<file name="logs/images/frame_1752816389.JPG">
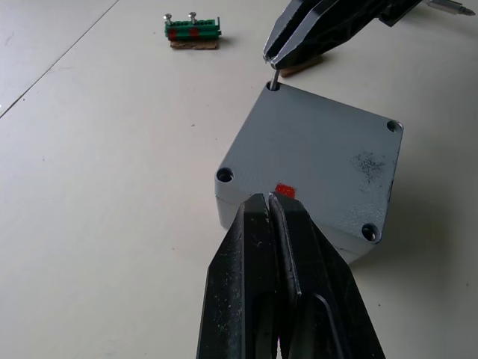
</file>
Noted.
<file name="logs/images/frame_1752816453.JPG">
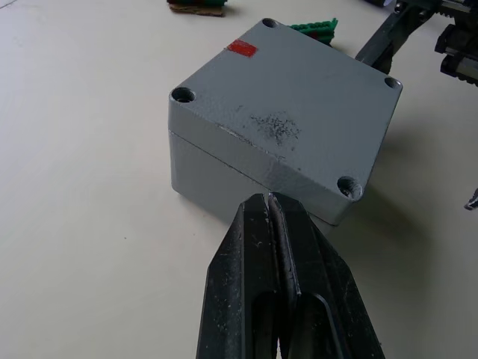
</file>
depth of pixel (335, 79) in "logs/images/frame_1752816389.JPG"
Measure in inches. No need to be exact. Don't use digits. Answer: ten inches
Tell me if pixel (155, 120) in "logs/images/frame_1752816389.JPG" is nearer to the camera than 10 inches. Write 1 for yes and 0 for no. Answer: 1
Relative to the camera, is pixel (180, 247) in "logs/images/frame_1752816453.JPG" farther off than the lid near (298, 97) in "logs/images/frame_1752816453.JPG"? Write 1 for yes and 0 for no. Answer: 1
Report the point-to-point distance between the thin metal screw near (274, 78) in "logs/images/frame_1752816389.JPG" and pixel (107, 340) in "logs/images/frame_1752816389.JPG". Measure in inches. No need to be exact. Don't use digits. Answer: six inches
